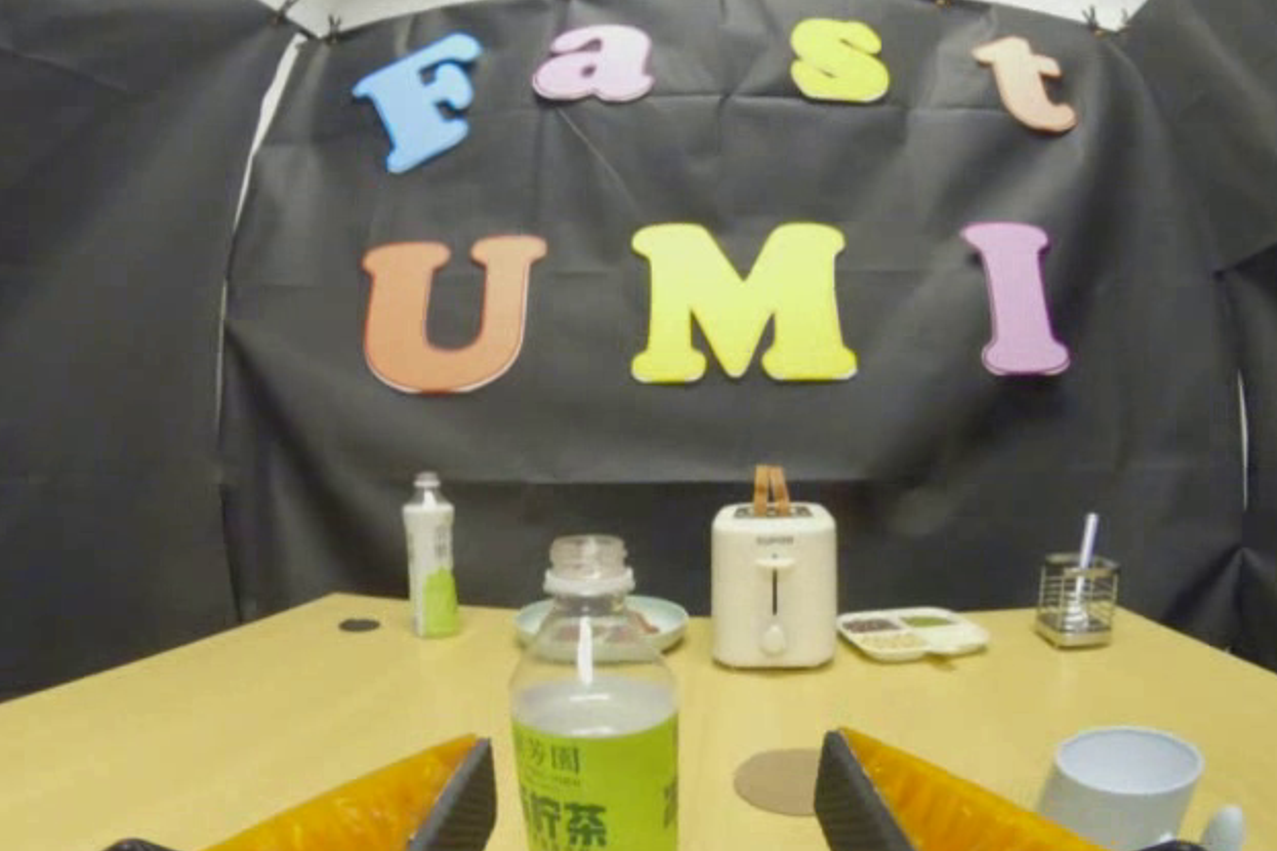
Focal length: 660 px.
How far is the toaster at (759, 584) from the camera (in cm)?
61.7
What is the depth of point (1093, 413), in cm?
89.2
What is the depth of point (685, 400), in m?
0.935
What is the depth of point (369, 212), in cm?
95.4
